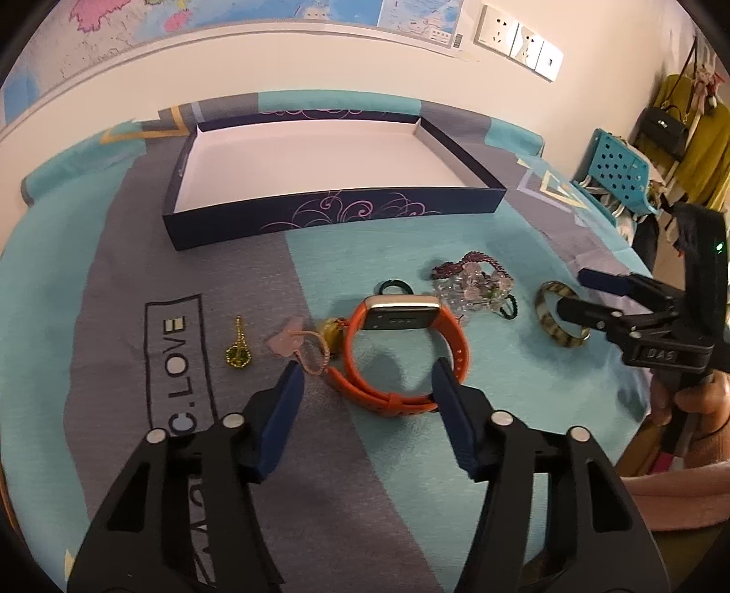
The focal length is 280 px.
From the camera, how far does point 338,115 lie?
0.972 ft

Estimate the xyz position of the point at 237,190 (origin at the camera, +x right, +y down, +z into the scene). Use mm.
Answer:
(-111, -89, 210)

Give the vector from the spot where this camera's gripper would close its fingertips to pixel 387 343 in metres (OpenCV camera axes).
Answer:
(0.011, -0.008, 0.023)

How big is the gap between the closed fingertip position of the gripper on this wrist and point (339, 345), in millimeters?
20

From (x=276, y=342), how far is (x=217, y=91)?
359 mm

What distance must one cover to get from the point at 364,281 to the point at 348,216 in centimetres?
5.8

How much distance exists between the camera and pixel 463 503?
0.103m

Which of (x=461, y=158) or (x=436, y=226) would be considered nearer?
(x=436, y=226)

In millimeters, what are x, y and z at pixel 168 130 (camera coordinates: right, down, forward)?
(-266, -219, 256)

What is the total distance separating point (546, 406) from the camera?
0.142 m

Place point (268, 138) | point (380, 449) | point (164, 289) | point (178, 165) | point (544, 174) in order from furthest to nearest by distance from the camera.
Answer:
point (544, 174) → point (268, 138) → point (178, 165) → point (164, 289) → point (380, 449)

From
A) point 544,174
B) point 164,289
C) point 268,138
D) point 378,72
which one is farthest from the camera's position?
point 544,174

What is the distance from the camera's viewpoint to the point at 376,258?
0.191 metres

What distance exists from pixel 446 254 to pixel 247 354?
0.156 metres

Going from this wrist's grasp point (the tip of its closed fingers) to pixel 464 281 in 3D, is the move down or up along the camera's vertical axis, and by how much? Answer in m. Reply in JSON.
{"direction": "up", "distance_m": 0.043}

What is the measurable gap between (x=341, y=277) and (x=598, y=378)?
21.6 centimetres

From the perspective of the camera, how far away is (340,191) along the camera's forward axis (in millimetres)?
181

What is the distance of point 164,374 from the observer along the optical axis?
0.375 feet

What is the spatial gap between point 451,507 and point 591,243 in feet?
1.195

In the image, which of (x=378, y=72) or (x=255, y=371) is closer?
(x=255, y=371)

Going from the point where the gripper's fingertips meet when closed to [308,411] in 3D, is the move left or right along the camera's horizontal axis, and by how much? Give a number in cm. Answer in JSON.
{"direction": "left", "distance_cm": 2.8}

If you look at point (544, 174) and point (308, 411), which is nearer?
point (308, 411)

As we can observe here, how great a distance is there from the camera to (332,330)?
13.9 cm

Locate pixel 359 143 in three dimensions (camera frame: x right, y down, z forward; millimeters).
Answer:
(-9, -178, 298)

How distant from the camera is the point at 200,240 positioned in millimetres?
166

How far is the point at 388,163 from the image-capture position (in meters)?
0.279

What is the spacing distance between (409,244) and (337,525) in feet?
0.610
